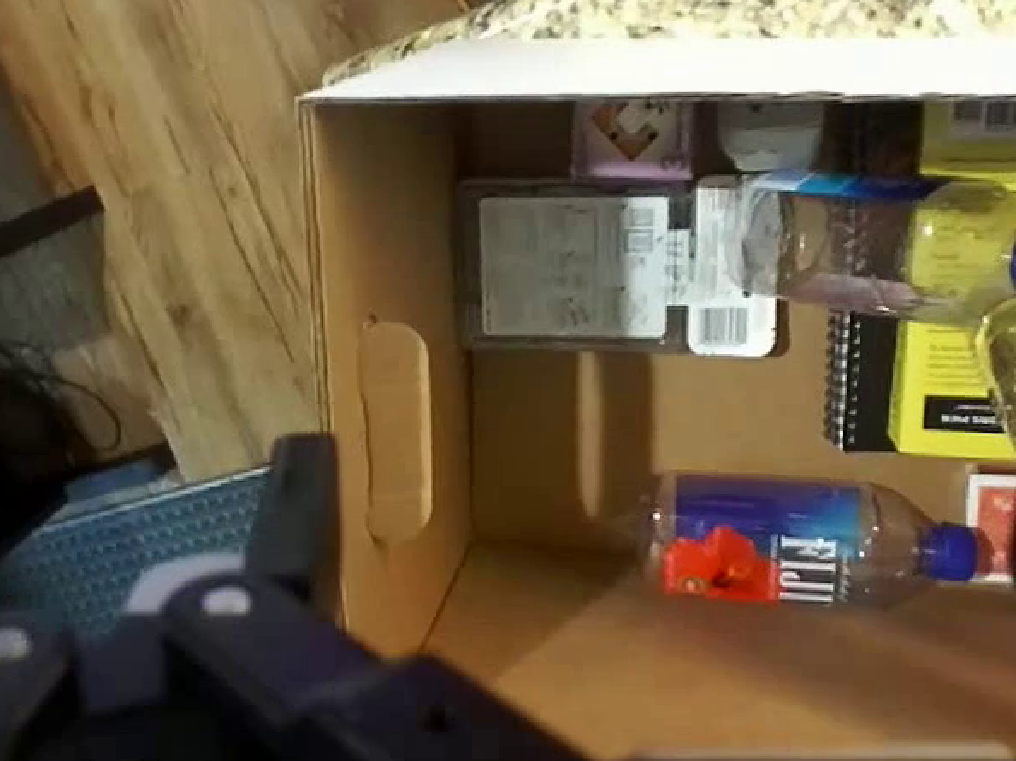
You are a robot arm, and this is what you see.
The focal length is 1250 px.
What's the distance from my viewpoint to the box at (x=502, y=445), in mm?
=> 757
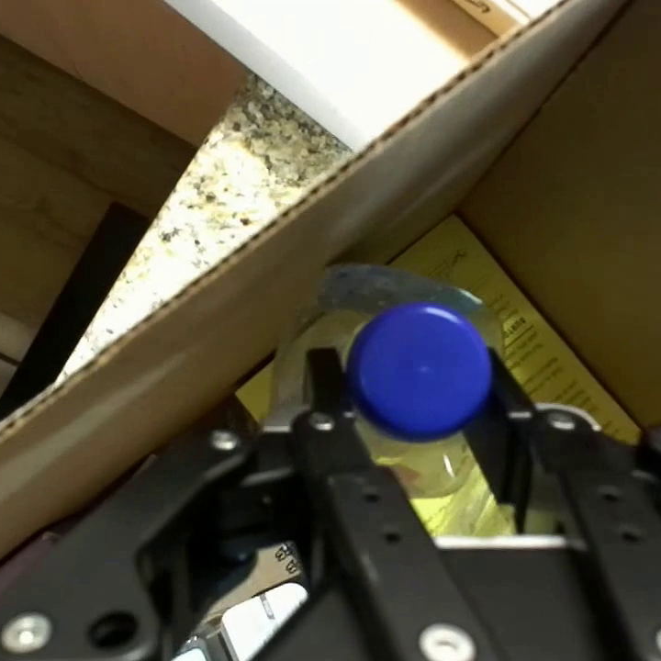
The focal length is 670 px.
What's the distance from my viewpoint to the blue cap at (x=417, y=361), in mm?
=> 147
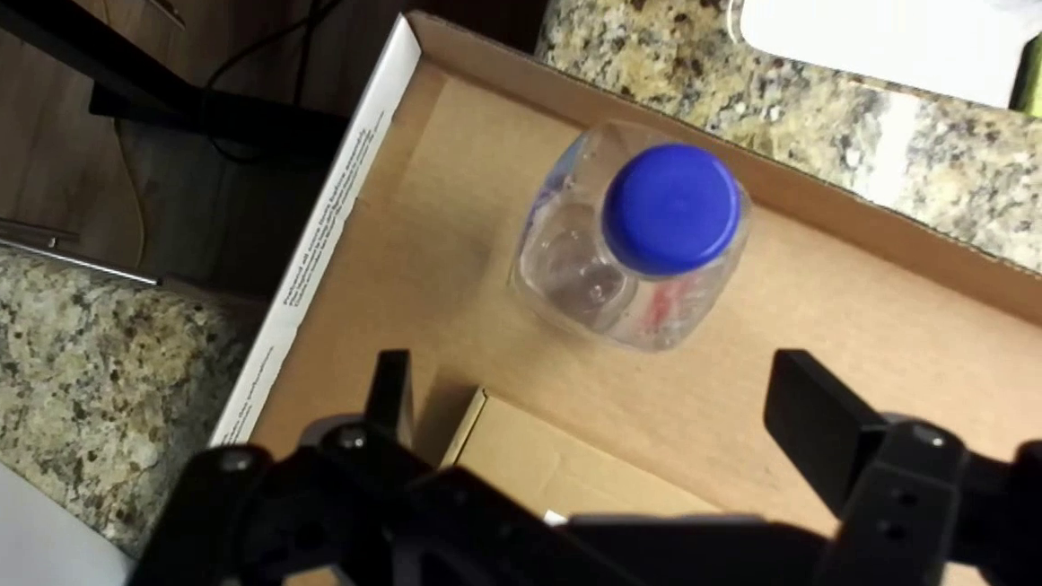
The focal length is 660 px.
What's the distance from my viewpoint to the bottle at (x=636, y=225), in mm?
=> 149
